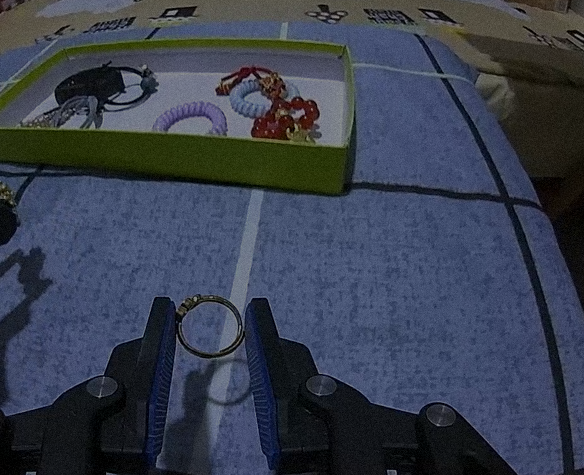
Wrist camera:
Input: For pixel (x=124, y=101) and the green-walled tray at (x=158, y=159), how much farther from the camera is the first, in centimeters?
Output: 7.2cm.
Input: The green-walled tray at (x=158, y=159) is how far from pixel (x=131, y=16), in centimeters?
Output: 67.0cm.
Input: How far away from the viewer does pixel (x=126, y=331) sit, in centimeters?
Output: 16.0cm.
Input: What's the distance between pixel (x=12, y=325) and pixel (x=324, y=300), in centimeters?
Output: 15.0cm.
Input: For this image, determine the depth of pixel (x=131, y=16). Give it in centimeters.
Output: 68.2cm.
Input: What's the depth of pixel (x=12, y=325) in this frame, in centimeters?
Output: 15.3cm.
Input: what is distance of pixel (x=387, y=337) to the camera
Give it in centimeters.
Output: 16.5cm.
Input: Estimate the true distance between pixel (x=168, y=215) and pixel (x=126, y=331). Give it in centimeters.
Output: 7.2cm.
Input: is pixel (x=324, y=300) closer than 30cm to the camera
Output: Yes.
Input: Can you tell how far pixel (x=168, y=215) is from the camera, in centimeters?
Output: 20.8cm.
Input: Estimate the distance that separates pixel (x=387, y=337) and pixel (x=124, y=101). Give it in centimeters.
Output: 26.6cm.
